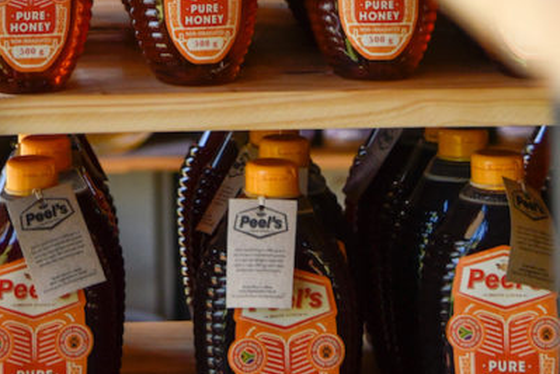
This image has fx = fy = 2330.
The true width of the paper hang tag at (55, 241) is 0.04 meters.
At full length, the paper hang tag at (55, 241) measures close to 0.07 meters.
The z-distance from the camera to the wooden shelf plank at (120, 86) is 1.43 meters.
